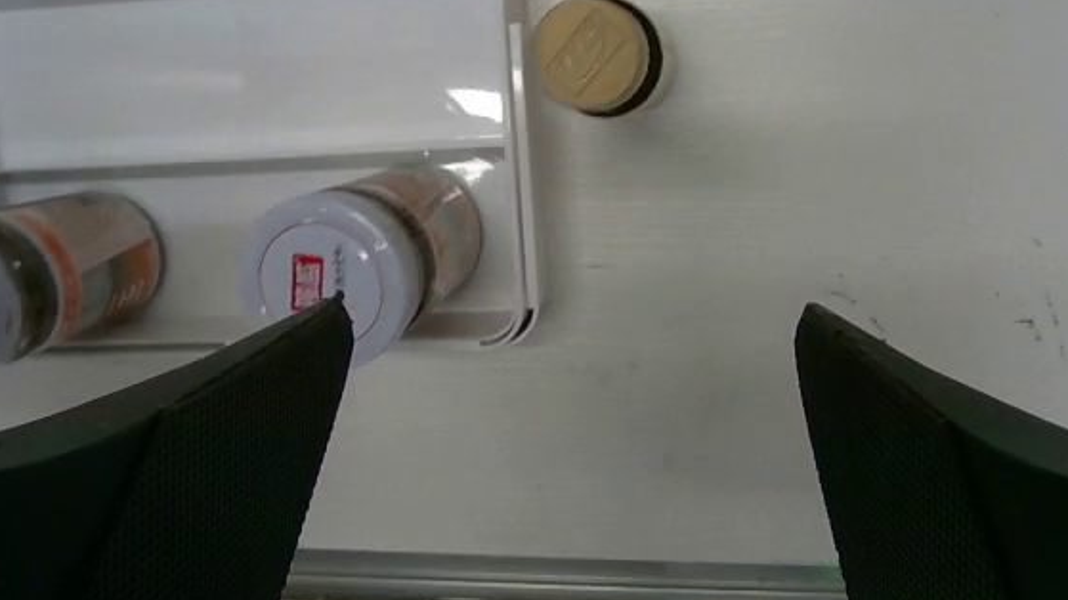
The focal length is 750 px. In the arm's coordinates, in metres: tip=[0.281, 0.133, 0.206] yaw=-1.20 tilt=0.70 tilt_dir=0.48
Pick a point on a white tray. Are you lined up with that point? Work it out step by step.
White tray: pixel (255, 4)
Going straight down, the gripper lands at: (631, 188)
Offset right in the image ~ -0.168 m
Offset up in the image ~ 0.081 m
Image right, in the arm's axes = (cos(yaw), sin(yaw)) = (cos(-1.20), sin(-1.20)) = (0.362, -0.932)
Image up, in the arm's axes = (-sin(yaw), cos(yaw)) = (0.932, 0.362)
Move = offset right * image right + offset up * image up = -0.168 * (0.362, -0.932) + 0.081 * (0.932, 0.362) = (0.015, 0.186) m
Target = tip + move = (0.281, 0.133) + (0.015, 0.186) = (0.296, 0.319) m
Distance to move = sqrt(0.015**2 + 0.186**2) = 0.187 m
Lined up (within 0.02 m)? 0.187 >= 0.02, so no
